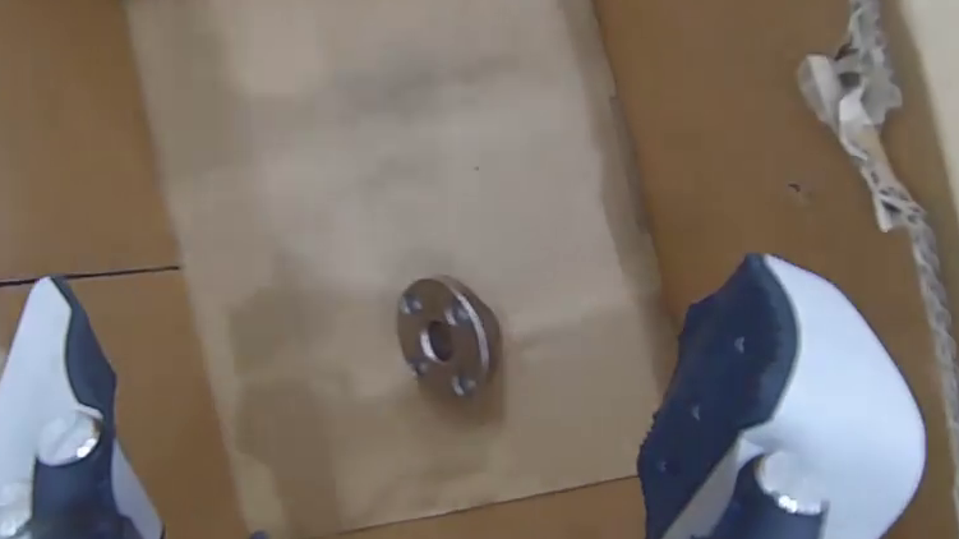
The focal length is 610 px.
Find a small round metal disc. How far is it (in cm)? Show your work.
Location: (450, 353)
Edges: (449, 277), (449, 397)
Size in pixels = 397 − 277 = 120 px
Physical size ≈ 5.3 cm
Distance from the camera = focal length × physical size ÷ size in pixels = 610 × 5.3 ÷ 120 = 26.9 cm
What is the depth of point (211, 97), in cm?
28.9
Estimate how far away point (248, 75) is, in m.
0.29
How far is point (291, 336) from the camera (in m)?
0.29
